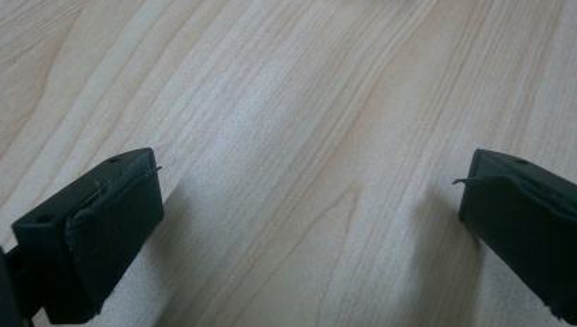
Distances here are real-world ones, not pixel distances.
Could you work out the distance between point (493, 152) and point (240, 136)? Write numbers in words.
eight centimetres
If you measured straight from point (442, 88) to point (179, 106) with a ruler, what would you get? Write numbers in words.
ten centimetres
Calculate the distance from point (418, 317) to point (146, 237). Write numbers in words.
eight centimetres
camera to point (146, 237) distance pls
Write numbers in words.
eight centimetres
